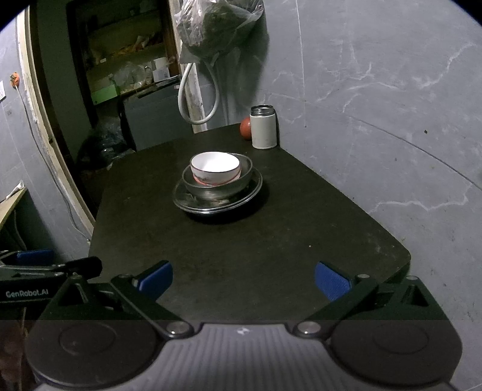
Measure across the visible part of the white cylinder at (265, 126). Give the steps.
Real size ≈ 6.4 cm
Edges: (251, 127), (276, 126)
Apparent size = sqrt((276 - 251)^2 + (127 - 126)^2) = 25 px
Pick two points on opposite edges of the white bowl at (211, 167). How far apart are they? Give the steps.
Real size ≈ 8.4 cm
Edges: (190, 168), (240, 168)
Apparent size = 240 - 190 = 50 px
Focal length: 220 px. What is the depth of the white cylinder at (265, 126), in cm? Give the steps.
Depth = focal length * real size / apparent size = 220 * 6.4 / 25 = 56.3 cm
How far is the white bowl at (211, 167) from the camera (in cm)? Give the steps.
Depth = focal length * real size / apparent size = 220 * 8.4 / 50 = 37.0 cm
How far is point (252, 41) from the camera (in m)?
0.484
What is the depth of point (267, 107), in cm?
54.0
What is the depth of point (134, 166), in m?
0.595
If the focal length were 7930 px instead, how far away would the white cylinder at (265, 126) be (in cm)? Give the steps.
Depth = focal length * real size / apparent size = 7930 * 6.4 / 25 = 2030.1 cm
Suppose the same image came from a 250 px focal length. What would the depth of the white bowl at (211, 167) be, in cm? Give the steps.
Depth = focal length * real size / apparent size = 250 * 8.4 / 50 = 42.0 cm
